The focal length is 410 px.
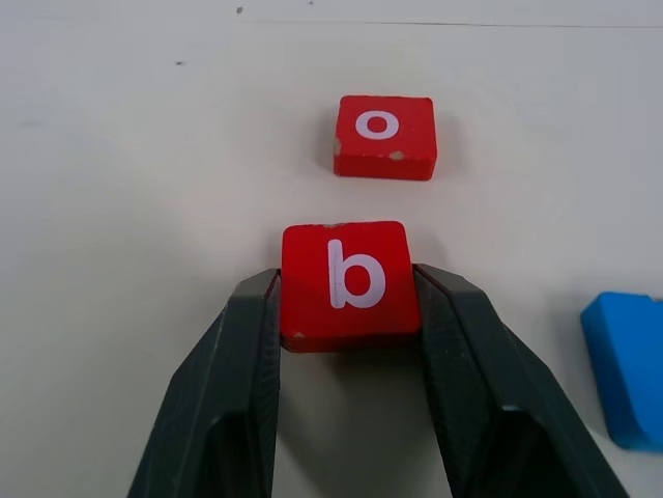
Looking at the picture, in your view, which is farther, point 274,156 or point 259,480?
point 274,156

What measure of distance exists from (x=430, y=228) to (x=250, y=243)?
0.055 metres

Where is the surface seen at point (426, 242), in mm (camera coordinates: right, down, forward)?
(30, -1, 123)

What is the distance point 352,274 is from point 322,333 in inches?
0.62

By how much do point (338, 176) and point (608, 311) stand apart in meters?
0.084

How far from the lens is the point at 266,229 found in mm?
127

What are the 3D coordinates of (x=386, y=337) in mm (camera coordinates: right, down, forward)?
(14, 21, 94)

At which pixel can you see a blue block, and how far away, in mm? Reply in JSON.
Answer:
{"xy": [627, 352], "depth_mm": 89}

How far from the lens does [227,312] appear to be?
0.074m

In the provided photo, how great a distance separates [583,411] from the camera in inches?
3.57

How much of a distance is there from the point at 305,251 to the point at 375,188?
4.3cm

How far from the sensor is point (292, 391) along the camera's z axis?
0.100m

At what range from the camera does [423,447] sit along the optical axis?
0.091 metres

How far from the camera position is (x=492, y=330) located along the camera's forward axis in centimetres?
6.8

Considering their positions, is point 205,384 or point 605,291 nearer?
point 205,384

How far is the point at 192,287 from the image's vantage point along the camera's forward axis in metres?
0.117

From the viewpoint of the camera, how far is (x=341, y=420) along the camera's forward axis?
0.096 meters

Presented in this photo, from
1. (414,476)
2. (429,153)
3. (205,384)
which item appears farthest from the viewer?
(429,153)
